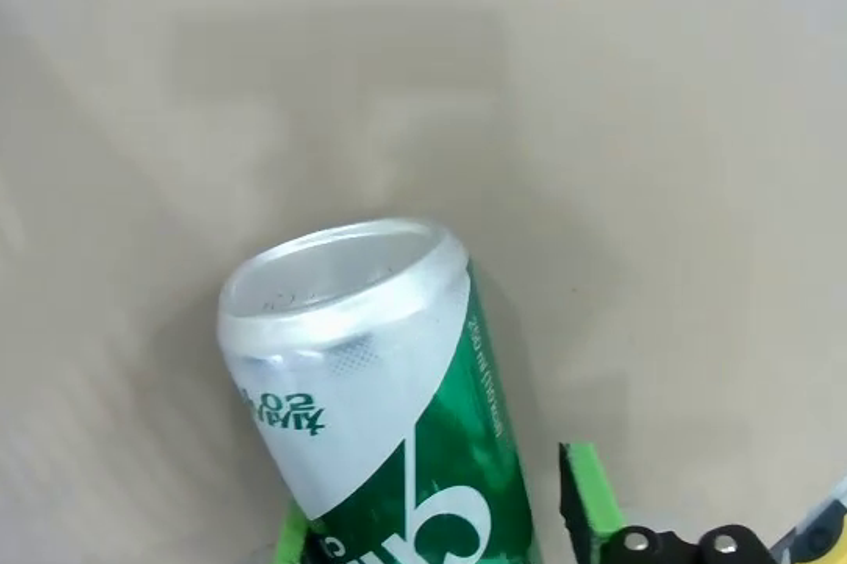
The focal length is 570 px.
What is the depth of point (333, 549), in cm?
11.2
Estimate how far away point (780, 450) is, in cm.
19.3
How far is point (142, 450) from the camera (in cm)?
14.7
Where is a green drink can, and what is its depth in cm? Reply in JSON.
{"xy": [357, 344], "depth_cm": 8.9}
